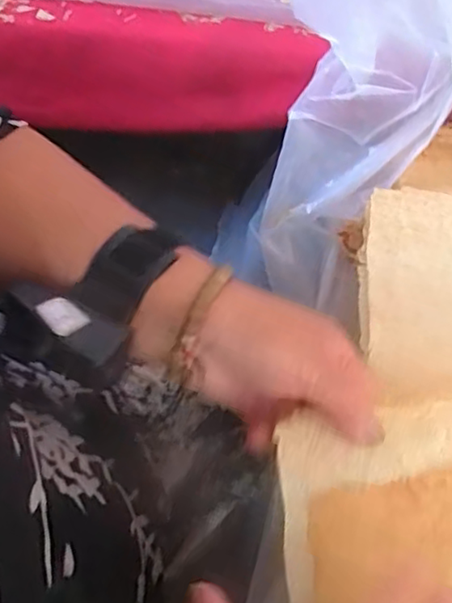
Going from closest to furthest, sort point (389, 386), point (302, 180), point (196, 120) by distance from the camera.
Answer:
point (389, 386) → point (302, 180) → point (196, 120)

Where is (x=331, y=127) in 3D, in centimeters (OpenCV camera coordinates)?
(9.0, -14.9, 51.8)

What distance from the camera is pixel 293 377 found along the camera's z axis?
0.357 m

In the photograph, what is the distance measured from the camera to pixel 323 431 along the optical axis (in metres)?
0.368

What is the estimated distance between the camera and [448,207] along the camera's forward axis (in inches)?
20.29

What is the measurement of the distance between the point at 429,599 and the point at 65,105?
1.712ft

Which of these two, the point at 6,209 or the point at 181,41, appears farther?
the point at 181,41

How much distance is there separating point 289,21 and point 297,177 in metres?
0.170

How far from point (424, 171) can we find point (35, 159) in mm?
354

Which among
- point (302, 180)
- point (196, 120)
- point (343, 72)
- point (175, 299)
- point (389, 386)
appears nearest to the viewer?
point (175, 299)

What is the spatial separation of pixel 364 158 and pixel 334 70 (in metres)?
0.085

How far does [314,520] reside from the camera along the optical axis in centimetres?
35.6

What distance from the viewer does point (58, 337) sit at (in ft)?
1.089

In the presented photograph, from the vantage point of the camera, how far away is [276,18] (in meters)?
0.595

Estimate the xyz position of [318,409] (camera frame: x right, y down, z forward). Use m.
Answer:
(0.054, 0.060, 0.369)

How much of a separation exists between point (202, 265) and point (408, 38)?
11.32 inches

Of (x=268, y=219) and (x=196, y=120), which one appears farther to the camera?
(x=196, y=120)

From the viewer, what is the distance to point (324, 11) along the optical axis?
1.693 ft

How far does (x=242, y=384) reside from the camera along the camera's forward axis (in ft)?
1.215

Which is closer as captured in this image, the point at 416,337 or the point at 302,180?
the point at 416,337

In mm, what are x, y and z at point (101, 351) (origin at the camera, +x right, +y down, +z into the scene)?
(-61, 23, 330)

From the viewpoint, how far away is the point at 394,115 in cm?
50.6

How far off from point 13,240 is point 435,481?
0.911 feet
